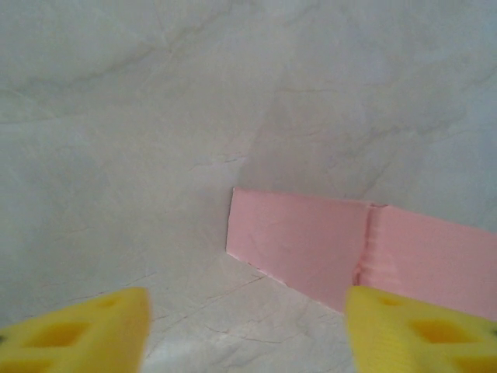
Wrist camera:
Q: Camera distance of the paper box located at (310, 249)? (Unit: cm) Return JSON.
A: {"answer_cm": 12.3}
Q: Looking at the image, is the paper box located at (310, 249) situated on the gripper's left or right? Return JSON.
A: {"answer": "right"}
